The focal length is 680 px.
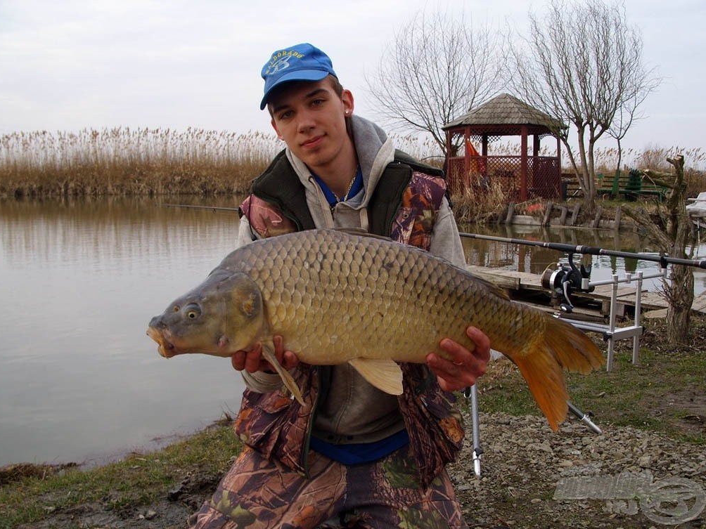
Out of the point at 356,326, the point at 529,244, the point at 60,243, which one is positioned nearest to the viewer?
the point at 356,326

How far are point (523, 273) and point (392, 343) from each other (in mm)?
6730

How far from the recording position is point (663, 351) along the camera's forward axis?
453 centimetres

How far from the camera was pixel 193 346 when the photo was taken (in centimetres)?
141

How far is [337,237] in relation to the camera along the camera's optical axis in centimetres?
147

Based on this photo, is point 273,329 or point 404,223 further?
point 404,223

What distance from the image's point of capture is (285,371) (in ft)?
4.71

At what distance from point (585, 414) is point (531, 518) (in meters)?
0.85

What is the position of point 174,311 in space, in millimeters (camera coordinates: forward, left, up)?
(1416, 371, -98)

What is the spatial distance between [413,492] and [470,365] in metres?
0.41

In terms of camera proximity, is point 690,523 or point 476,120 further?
point 476,120

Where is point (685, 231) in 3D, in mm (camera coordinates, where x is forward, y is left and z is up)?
(4489, -2178, 217)

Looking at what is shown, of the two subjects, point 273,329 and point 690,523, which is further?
point 690,523

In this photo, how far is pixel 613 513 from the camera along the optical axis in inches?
88.3

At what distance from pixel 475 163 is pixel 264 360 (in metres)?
16.1

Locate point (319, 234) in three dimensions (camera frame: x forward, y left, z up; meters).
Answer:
(1.47, 0.07, 0.06)

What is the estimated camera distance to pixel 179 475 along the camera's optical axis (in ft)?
9.29

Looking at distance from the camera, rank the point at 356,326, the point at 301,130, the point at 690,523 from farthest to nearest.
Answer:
1. the point at 690,523
2. the point at 301,130
3. the point at 356,326

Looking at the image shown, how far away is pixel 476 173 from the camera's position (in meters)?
16.8

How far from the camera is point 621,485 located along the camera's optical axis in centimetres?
243

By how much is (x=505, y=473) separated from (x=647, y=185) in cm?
1752

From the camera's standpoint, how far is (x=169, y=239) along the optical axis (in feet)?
38.2

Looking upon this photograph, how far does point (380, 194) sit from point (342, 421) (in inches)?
23.6
